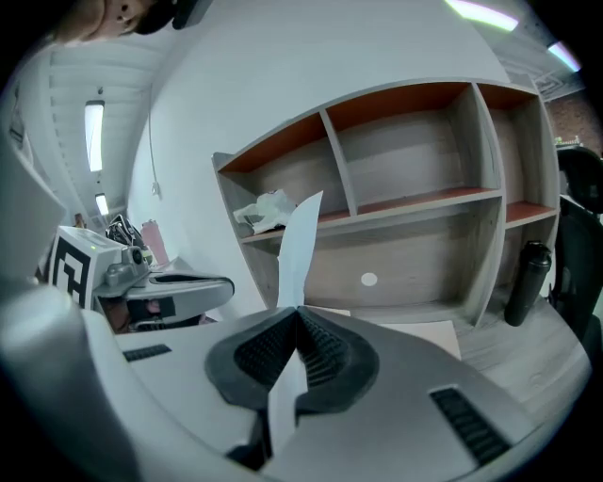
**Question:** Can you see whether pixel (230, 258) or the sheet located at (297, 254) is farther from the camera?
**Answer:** Pixel (230, 258)

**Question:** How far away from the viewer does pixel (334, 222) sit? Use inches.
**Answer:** 10.4 inches

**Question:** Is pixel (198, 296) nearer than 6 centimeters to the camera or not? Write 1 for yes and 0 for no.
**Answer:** 0

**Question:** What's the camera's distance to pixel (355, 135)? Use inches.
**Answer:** 11.7 inches

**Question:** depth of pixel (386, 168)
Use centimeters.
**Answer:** 29.7 centimeters

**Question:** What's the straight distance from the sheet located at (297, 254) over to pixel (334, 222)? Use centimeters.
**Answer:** 15.6 centimeters

